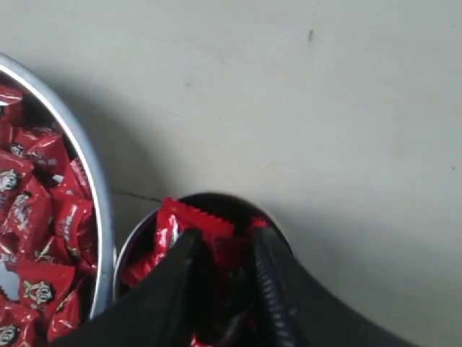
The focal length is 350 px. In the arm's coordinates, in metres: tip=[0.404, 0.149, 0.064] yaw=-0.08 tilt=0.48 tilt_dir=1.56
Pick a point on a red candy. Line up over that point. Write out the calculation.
Red candy: at (45, 283)
Going straight down, the gripper lands at: (228, 253)
Gap right in the image ≈ -0.091 m
Gap up in the image ≈ -0.024 m
Image right, in the arm's axes = (cos(yaw), sin(yaw)) = (cos(-0.08), sin(-0.08)) = (0.997, -0.080)
Image up, in the arm's axes = (-sin(yaw), cos(yaw)) = (0.080, 0.997)
Move = gap right × image right + gap up × image up = -0.091 × (0.997, -0.080) + (-0.024) × (0.080, 0.997) = (-0.093, -0.017) m
New position = tip + move = (0.404, 0.149) + (-0.093, -0.017) = (0.311, 0.132) m
Distance to move = √((-0.093)² + (-0.017)²) = 0.095 m
Lined up before moving (within 0.02 m)? 0.095 ≥ 0.02, so no
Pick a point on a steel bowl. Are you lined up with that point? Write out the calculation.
Steel bowl: at (53, 108)
Going straight down, the gripper lands at: (228, 253)
Gap right in the image ≈ -0.088 m
Gap up in the image ≈ 0.062 m
Image right, in the arm's axes = (cos(yaw), sin(yaw)) = (cos(-0.08), sin(-0.08)) = (0.997, -0.080)
Image up, in the arm's axes = (-sin(yaw), cos(yaw)) = (0.080, 0.997)
Move = gap right × image right + gap up × image up = -0.088 × (0.997, -0.080) + 0.062 × (0.080, 0.997) = (-0.083, 0.069) m
New position = tip + move = (0.404, 0.149) + (-0.083, 0.069) = (0.321, 0.218) m
Distance to move = √((-0.083)² + 0.069²) = 0.108 m
Lined up (within 0.02 m)? 0.108 ≥ 0.02, so no
